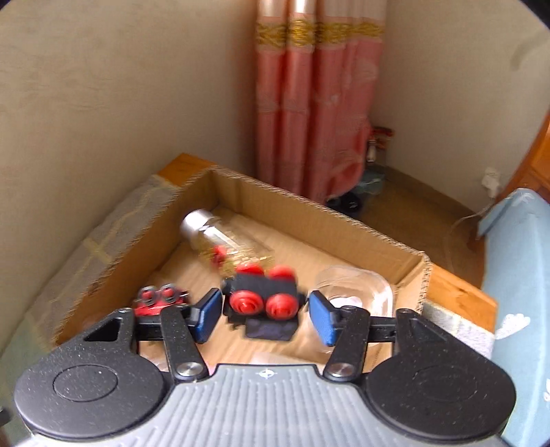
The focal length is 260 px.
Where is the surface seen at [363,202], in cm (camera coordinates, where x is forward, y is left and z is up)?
(95.7, -38.0, 13.4)

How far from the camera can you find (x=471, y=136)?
2.480 ft

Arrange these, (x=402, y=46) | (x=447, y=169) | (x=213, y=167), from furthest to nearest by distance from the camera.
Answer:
(x=447, y=169), (x=402, y=46), (x=213, y=167)

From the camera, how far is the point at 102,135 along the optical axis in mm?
275

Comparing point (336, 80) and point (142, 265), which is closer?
point (142, 265)

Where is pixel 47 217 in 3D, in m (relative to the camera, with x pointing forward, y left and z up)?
(0.242, 0.288, 0.025)

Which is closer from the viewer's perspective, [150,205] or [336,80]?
[150,205]

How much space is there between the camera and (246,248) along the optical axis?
0.230 m

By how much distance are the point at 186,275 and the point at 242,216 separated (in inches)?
3.79

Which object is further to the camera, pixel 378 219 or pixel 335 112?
pixel 378 219

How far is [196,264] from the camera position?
0.866 feet

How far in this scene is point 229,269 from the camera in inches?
9.06

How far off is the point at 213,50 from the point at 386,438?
50.7cm

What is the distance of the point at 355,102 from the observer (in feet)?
2.241

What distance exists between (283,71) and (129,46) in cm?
29.0

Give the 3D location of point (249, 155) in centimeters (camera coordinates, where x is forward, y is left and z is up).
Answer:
(65.2, 4.8, 21.1)

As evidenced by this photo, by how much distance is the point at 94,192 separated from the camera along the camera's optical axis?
11.86 inches

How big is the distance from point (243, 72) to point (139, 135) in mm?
273

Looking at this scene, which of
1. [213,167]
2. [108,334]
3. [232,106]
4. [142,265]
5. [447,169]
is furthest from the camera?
[447,169]

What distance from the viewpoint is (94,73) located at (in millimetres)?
212

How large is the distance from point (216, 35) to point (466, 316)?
22.71 inches

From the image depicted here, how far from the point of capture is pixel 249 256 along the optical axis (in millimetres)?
228

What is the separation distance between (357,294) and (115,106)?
36.8cm
